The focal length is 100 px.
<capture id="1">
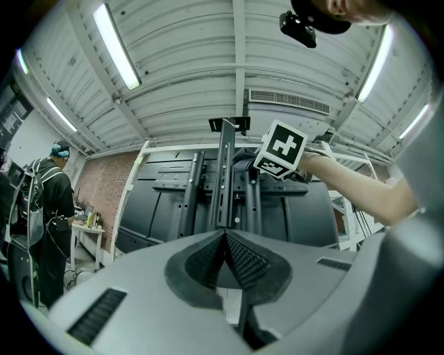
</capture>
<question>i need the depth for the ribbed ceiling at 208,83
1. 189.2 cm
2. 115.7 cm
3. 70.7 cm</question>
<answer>2.</answer>
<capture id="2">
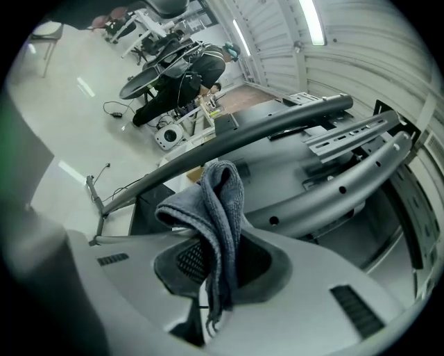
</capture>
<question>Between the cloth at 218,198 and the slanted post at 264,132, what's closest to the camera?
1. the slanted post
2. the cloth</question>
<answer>2.</answer>
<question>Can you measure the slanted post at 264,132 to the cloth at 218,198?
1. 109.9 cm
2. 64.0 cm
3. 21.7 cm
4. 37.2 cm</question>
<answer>3.</answer>
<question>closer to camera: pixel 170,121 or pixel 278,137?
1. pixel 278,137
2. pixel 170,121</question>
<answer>1.</answer>
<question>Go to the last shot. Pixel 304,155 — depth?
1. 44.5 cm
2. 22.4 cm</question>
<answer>2.</answer>
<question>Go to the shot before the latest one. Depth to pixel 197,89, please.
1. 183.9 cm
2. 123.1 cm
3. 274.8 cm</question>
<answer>2.</answer>
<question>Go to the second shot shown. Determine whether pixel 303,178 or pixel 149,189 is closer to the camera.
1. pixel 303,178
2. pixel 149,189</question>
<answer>1.</answer>
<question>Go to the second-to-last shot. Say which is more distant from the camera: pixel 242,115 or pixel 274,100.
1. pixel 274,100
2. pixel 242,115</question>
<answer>2.</answer>
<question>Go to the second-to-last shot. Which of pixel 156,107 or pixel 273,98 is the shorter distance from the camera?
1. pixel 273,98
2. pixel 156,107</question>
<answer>1.</answer>
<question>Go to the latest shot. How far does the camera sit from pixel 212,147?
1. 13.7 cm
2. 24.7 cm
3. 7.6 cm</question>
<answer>2.</answer>
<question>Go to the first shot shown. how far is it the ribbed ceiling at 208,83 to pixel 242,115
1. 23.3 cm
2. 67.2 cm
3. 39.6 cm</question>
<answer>2.</answer>
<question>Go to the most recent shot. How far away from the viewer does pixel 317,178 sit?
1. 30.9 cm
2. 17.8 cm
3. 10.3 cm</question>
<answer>2.</answer>
